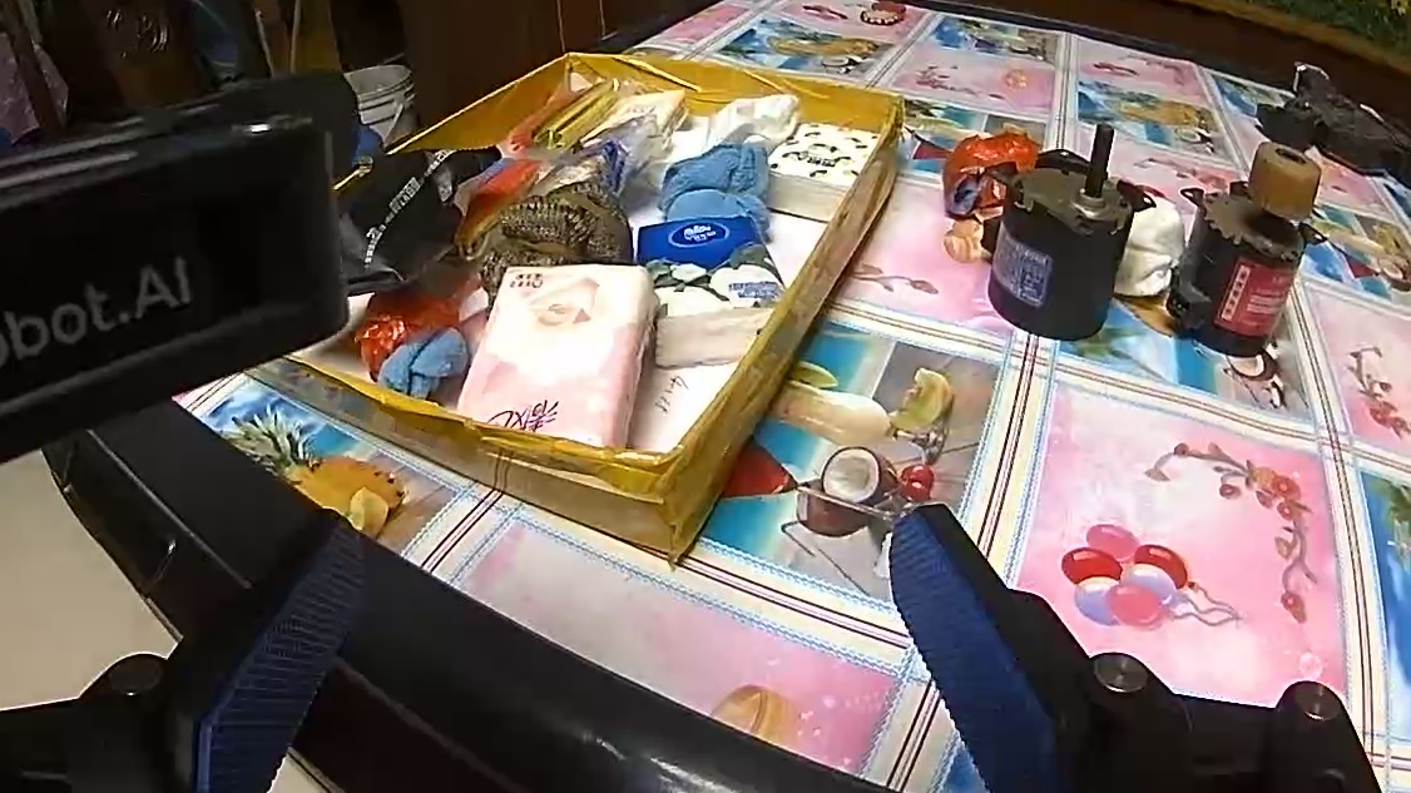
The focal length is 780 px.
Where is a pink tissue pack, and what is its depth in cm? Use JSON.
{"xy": [560, 356], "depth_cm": 25.1}
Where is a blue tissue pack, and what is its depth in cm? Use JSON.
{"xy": [707, 243], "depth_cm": 31.1}
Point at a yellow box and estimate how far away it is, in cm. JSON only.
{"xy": [644, 497], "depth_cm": 20.8}
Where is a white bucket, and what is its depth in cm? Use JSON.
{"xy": [386, 95], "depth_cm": 194.2}
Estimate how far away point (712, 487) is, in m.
0.23
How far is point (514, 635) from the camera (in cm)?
19.0
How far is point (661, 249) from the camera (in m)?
0.31
